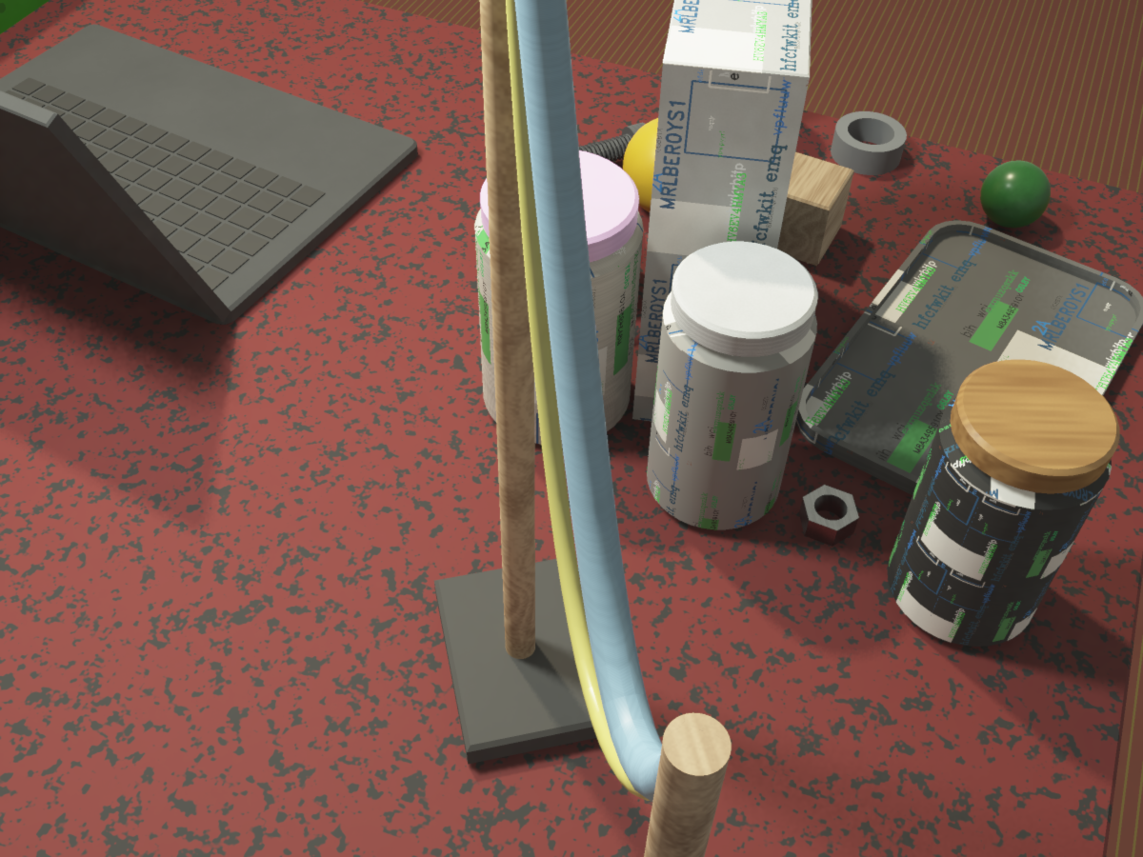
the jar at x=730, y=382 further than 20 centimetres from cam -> yes
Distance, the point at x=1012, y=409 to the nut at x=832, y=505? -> 14.0 centimetres
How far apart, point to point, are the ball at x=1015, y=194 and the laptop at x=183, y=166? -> 53.8 centimetres
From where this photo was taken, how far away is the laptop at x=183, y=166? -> 79.3 centimetres
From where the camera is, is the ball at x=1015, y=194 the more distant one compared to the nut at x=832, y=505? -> yes
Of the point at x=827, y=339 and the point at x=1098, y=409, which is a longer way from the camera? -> the point at x=827, y=339
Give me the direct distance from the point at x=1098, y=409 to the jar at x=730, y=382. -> 15.3 centimetres
